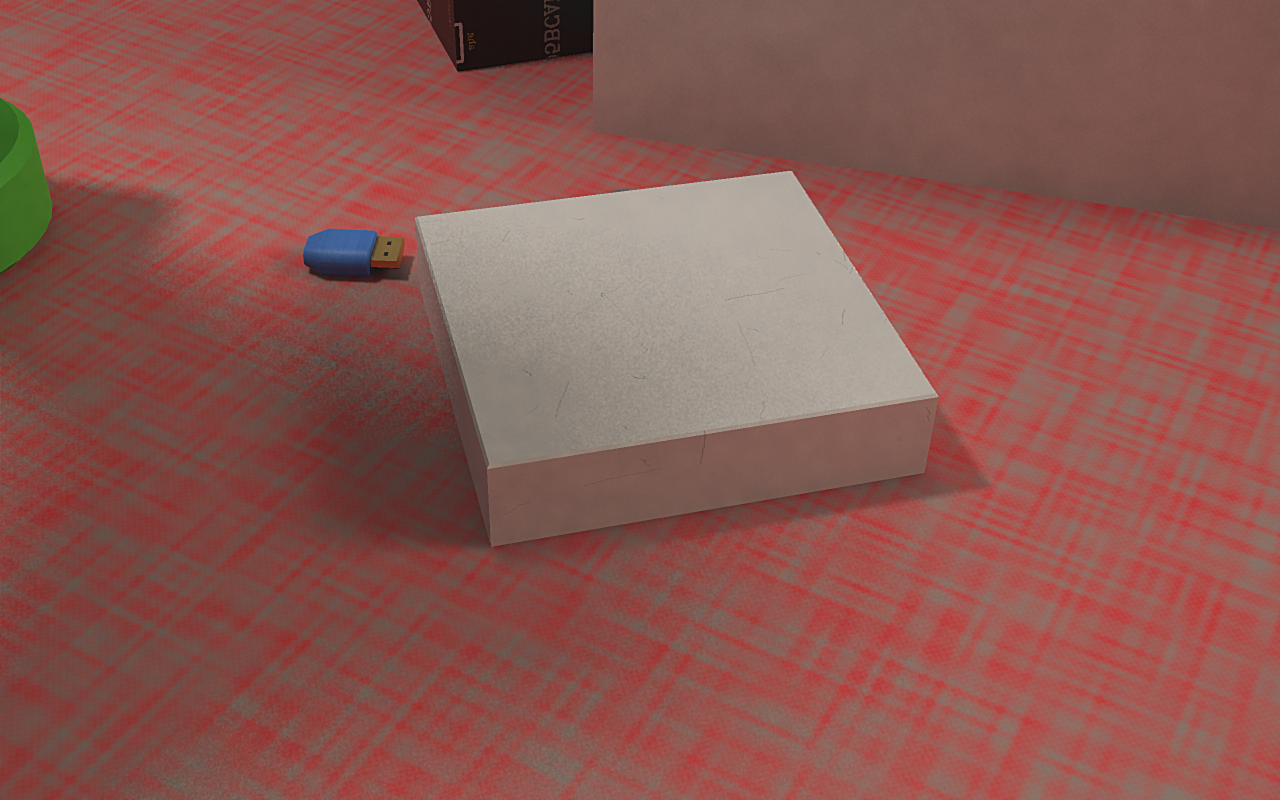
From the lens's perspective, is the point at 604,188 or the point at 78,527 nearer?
the point at 78,527

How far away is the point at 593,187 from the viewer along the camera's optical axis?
1.828ft

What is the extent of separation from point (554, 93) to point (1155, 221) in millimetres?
230

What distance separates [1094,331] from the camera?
1.634ft

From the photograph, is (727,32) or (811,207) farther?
(727,32)

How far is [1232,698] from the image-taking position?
0.383 m

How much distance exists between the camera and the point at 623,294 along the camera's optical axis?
0.457 metres

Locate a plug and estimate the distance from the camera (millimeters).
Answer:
[352,252], 505 millimeters

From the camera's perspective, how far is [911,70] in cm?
54.2

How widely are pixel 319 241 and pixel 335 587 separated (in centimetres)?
14.7

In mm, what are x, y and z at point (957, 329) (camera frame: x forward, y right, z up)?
(497, 101, 22)

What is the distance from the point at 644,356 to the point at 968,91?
0.182m

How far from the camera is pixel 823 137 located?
0.566m

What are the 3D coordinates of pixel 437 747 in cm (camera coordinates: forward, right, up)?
(36.6, -4.7, -8.1)

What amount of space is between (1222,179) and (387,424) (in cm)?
30.0

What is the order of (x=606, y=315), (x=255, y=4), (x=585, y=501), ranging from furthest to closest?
(x=255, y=4), (x=606, y=315), (x=585, y=501)

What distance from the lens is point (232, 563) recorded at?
410mm

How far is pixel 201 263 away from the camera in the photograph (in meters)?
0.515
